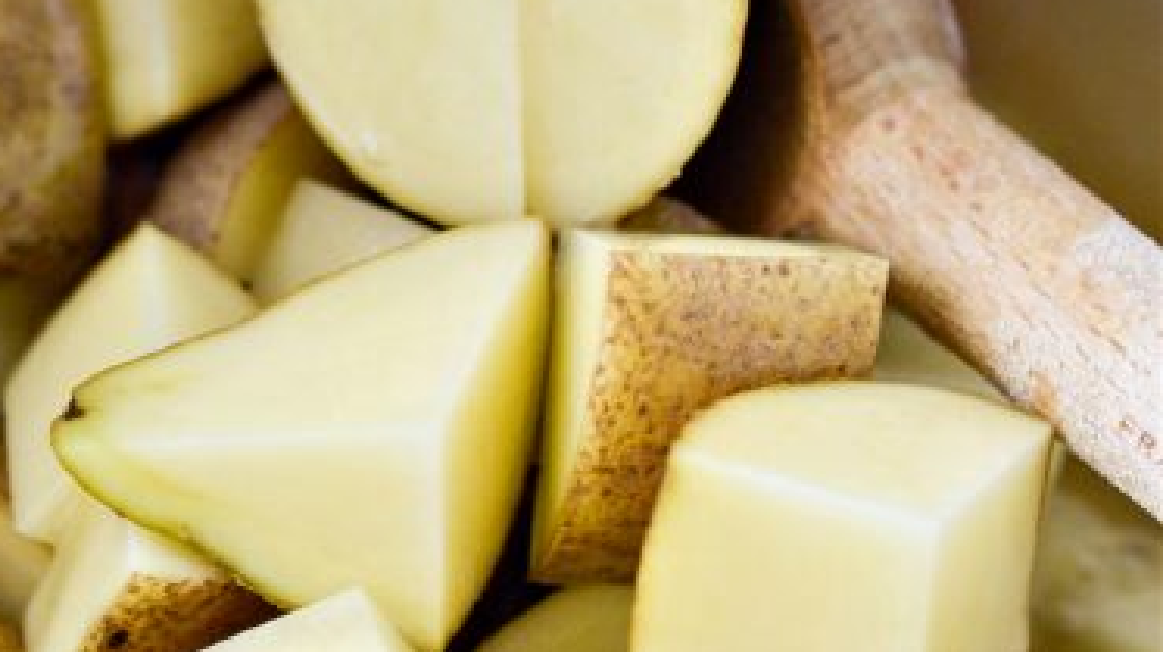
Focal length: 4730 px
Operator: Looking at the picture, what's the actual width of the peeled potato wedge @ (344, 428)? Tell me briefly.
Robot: About 30 mm across.
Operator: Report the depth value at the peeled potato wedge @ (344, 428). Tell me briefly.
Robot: Close to 385 mm.
